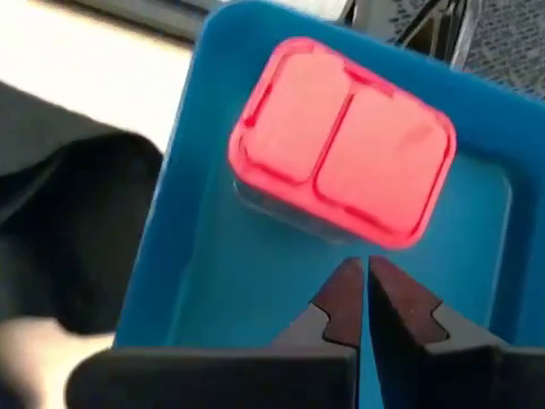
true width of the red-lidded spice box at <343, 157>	2.5 inches
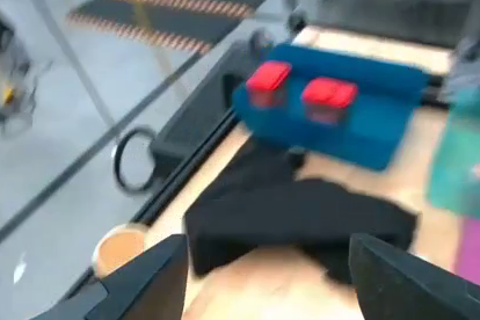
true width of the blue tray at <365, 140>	10.1 inches
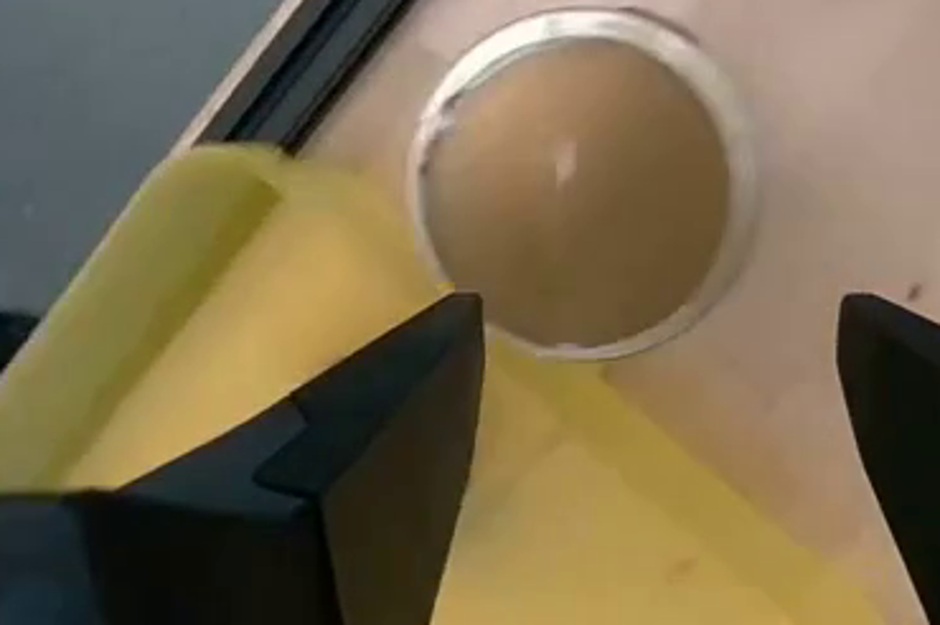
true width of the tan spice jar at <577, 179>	2.2 inches
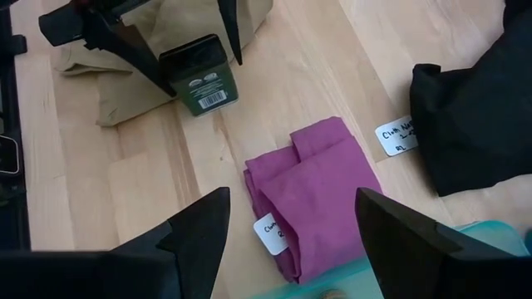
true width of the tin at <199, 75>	2.2 inches
